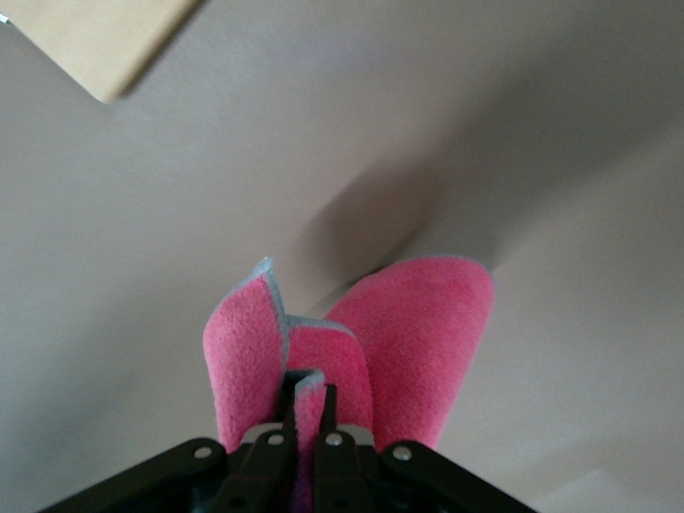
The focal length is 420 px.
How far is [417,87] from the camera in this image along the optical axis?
253mm

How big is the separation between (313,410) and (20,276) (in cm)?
30.3

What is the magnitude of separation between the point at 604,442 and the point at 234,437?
39.7 centimetres

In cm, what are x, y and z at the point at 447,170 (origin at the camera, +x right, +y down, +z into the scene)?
(6.8, -5.9, 27.6)

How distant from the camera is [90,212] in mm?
292

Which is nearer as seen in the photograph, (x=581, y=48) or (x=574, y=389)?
(x=581, y=48)

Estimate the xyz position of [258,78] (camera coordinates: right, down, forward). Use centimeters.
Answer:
(-5.3, -11.0, 25.1)

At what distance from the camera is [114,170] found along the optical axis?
278 mm

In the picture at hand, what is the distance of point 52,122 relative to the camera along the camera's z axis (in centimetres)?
26.4

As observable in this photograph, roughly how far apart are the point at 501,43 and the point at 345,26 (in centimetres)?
9.2

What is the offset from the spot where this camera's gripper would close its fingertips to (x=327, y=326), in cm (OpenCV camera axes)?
(0.3, -3.0, 1.6)

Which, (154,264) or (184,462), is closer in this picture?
(184,462)

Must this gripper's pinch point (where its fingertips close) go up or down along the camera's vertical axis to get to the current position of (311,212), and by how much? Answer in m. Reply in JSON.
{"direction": "up", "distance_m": 0.092}

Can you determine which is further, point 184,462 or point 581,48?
point 581,48

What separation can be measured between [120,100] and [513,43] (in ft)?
0.796

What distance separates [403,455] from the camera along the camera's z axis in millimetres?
108

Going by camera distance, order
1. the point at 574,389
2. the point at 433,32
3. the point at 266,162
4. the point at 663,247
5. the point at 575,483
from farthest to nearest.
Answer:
the point at 575,483 > the point at 574,389 > the point at 663,247 > the point at 266,162 > the point at 433,32

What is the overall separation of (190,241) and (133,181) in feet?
0.182

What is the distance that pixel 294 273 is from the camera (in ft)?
1.024

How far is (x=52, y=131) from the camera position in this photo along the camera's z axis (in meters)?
0.267

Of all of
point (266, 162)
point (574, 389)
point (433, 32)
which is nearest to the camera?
point (433, 32)

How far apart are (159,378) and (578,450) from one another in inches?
15.68

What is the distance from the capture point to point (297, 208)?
289 millimetres

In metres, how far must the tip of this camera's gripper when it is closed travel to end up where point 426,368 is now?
0.050

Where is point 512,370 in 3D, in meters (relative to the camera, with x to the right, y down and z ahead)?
(0.143, 0.096, 0.352)

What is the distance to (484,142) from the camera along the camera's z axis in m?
0.267

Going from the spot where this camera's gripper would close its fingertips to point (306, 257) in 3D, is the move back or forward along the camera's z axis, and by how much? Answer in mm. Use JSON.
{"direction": "forward", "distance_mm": 142}
